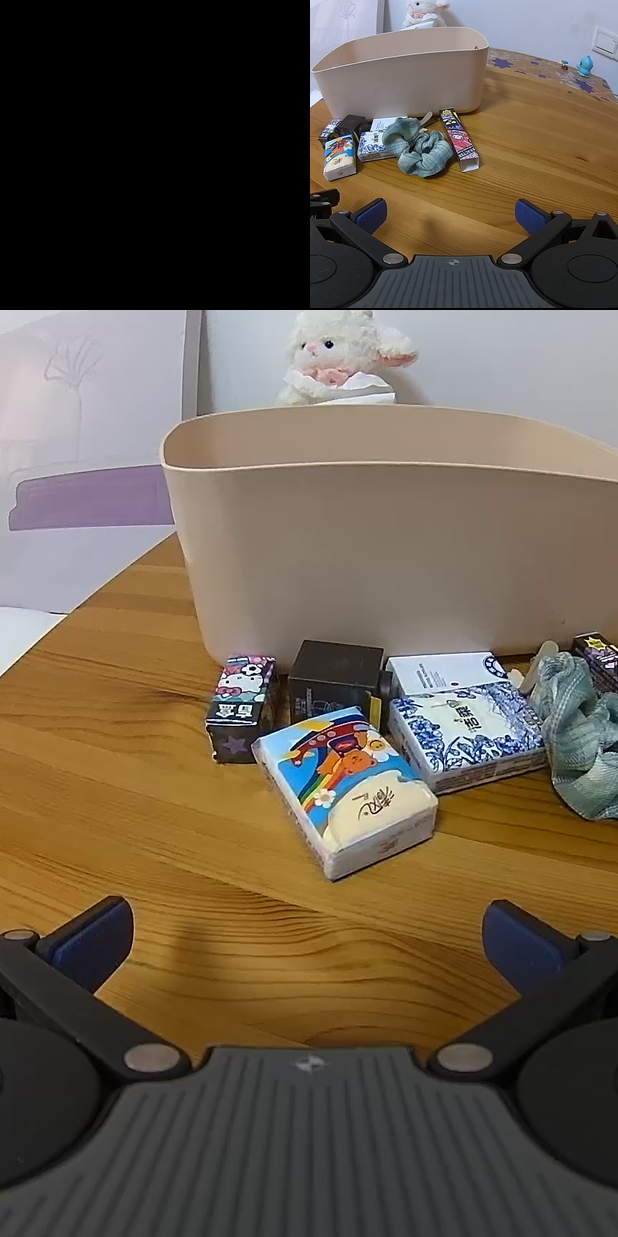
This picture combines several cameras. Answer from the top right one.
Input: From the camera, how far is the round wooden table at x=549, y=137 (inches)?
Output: 12.0
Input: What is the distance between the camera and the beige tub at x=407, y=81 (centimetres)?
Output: 27.1
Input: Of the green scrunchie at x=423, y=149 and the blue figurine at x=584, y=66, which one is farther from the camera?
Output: blue figurine
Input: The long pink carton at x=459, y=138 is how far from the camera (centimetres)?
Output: 26.5
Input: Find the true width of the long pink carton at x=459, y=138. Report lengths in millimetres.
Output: 26
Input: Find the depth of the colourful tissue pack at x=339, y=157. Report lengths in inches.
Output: 9.7
